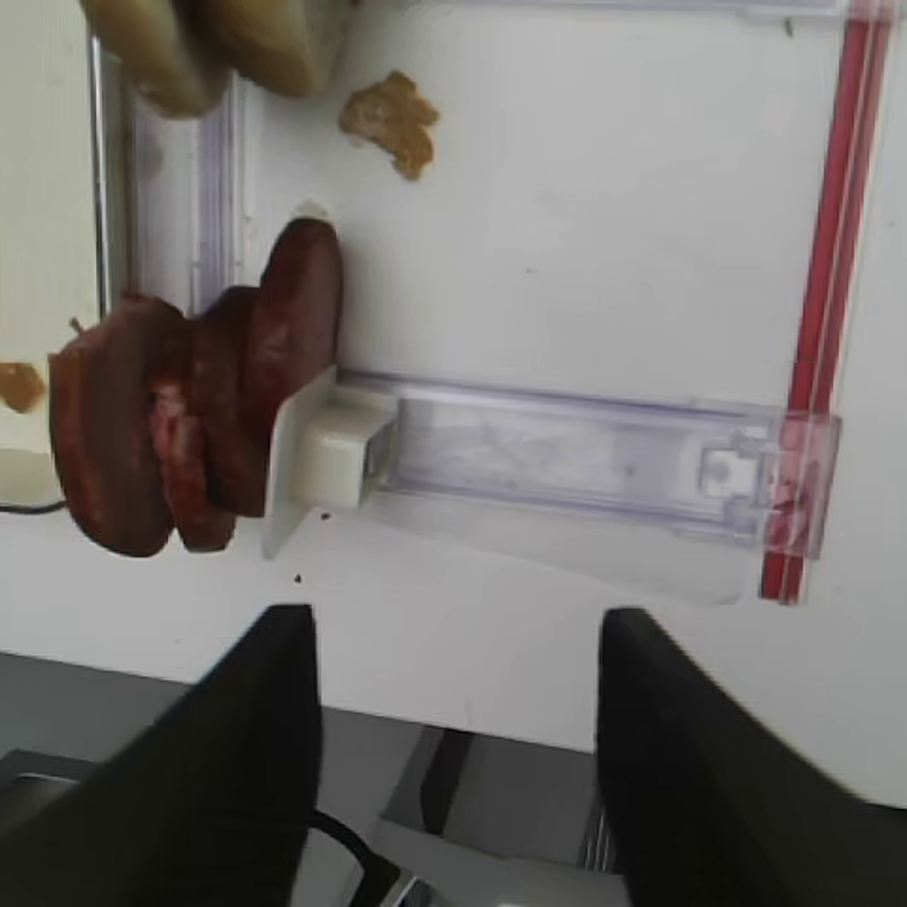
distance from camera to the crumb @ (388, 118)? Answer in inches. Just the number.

9.5

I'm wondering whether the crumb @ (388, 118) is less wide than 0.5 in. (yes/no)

no

